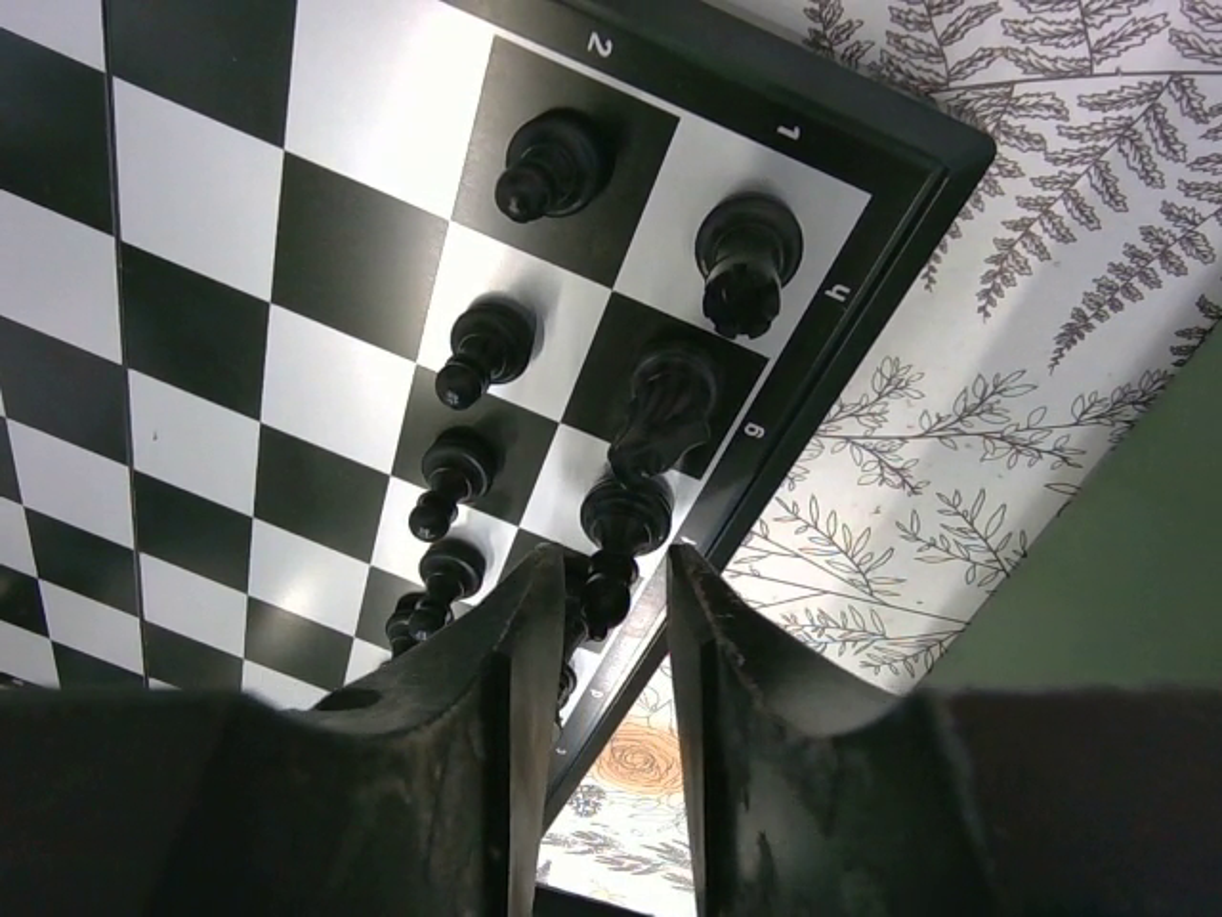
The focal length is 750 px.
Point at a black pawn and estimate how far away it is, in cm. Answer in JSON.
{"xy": [493, 333], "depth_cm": 13.8}
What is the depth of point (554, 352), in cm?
14.5
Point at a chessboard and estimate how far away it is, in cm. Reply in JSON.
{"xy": [256, 224], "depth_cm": 14.0}
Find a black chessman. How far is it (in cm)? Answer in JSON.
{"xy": [749, 243], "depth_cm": 11.7}
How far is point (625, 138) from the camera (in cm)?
12.0
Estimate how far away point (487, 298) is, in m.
0.141
